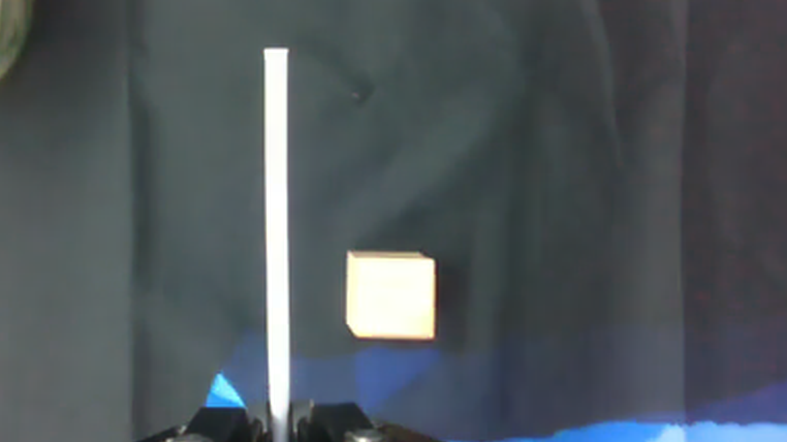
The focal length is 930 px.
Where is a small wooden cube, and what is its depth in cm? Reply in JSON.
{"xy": [393, 277], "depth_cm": 35.3}
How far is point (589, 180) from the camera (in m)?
0.39
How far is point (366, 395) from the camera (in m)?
0.38
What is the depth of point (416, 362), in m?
0.38
